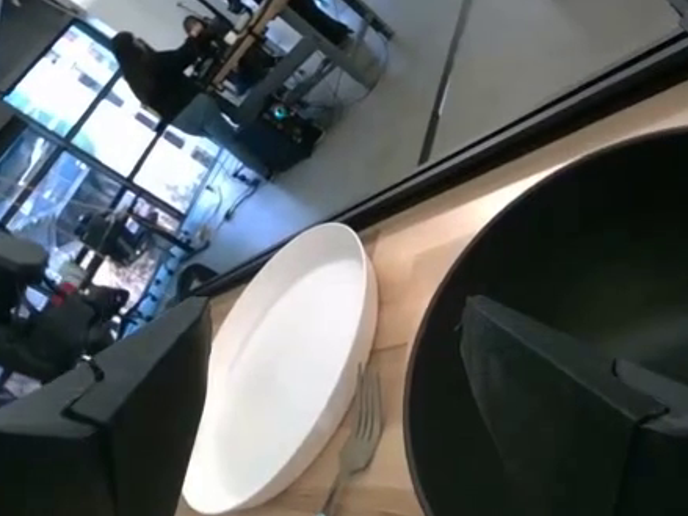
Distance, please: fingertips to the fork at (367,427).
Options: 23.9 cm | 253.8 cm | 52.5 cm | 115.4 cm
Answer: 23.9 cm
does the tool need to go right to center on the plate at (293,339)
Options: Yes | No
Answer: No
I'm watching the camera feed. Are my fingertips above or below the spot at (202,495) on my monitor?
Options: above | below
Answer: above
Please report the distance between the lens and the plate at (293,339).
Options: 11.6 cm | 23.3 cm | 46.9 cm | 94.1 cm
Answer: 46.9 cm
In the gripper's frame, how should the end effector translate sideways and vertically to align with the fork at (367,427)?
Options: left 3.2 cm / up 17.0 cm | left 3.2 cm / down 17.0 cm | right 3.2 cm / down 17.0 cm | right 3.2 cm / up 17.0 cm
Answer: right 3.2 cm / down 17.0 cm
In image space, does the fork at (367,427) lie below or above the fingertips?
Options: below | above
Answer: below
